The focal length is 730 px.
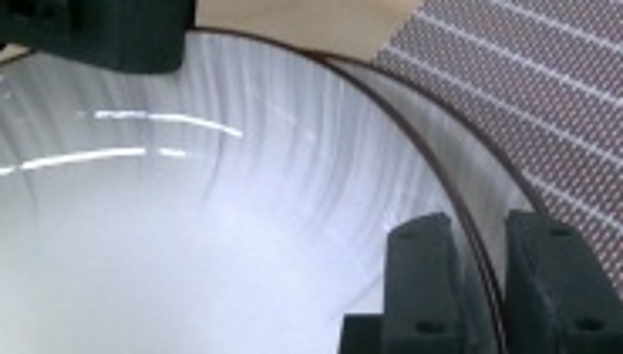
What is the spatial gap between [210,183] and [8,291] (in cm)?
5.8

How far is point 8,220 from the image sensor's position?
185 millimetres

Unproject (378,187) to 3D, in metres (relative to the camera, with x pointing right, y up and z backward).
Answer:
(0.013, -0.002, -0.139)

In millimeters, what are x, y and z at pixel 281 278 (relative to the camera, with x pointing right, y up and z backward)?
(-6, -23, -165)

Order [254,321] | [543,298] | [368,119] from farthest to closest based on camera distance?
[254,321] > [368,119] > [543,298]

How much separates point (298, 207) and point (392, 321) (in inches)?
3.46

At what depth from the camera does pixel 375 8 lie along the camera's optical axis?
0.698ft

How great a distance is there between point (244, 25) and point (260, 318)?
0.351 ft

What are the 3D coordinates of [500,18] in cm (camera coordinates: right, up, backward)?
(4.9, 4.1, -18.7)

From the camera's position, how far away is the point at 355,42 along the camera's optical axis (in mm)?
209

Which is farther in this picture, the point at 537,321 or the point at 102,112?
the point at 102,112

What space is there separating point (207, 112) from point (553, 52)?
0.272 ft

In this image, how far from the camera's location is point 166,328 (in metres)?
0.176

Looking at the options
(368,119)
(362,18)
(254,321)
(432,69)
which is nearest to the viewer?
(368,119)

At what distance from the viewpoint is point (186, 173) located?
17.5 centimetres

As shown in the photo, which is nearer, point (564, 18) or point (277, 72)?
point (277, 72)

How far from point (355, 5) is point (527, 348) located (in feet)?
0.506

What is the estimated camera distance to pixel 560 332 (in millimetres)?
71

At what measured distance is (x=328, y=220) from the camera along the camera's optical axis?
0.510ft

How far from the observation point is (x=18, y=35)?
0.155 m

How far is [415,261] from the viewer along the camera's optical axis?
8.9 cm

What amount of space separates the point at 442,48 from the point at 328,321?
80 millimetres
